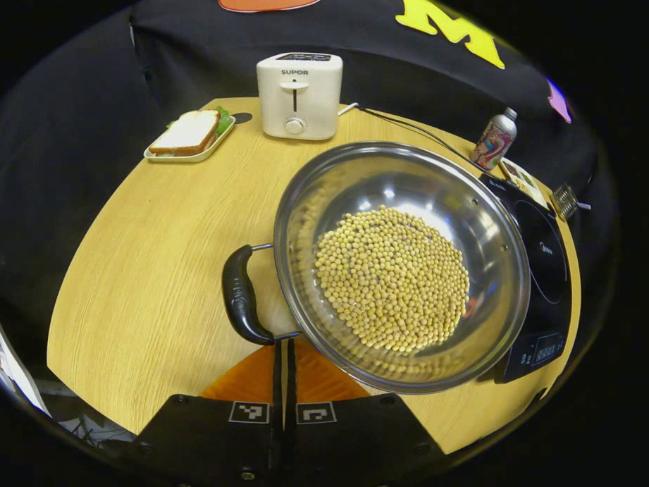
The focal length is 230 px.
The distance between the lens and the spot at pixel (361, 291) is 0.22 metres.
The segment joining the spot at pixel (297, 230) and the spot at pixel (215, 270) has a length of 0.10 metres.
In this image, the depth of the spot at pixel (332, 220) is roughly 0.25 metres.
The spot at pixel (346, 309) has a depth from the camera of 0.20 metres.
